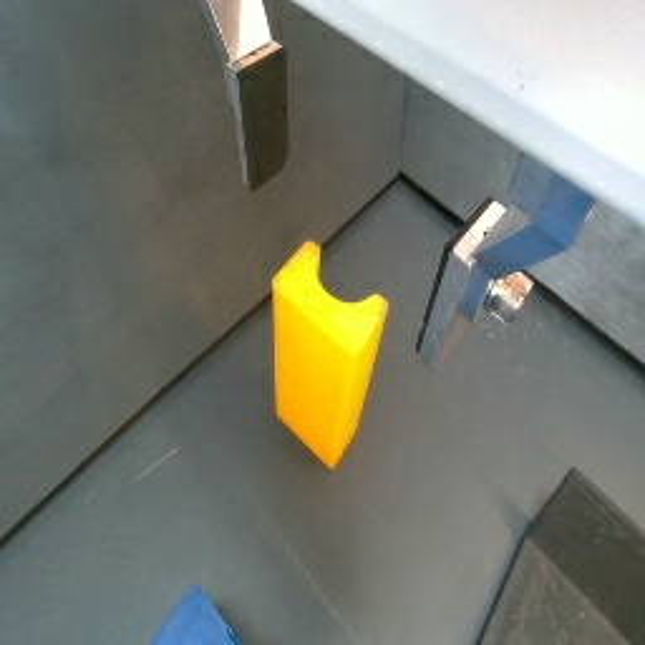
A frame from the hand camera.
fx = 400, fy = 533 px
Input: How much greater is the camera distance to the point at [439, 197] than to the point at [359, 618]? Round it.
Output: Subtracting the depth of the point at [359, 618] from that of the point at [439, 197] gives 0.14m.
Input: How much greater is the camera distance to the point at [248, 369] than to the point at [328, 547]? Round it.
Output: Subtracting the depth of the point at [328, 547] from that of the point at [248, 369] gives 0.05m.
Input: Kindly provide the distance between the point at [359, 618] and the point at [613, 500]. Round it.
Output: The real-world distance between the point at [359, 618] and the point at [613, 500] is approximately 0.18m.
Input: What distance is the point at [69, 313] from the camera at? Round it.
Output: Measured from the camera, the point at [69, 313] is 0.22m away.
Input: I'd like the distance from the camera to the point at [512, 583]. Round it.
Output: From where the picture was taken, the point at [512, 583] is about 0.22m away.
Input: the point at [613, 500] further than 0.46m from cam
Answer yes or no.
Output: No
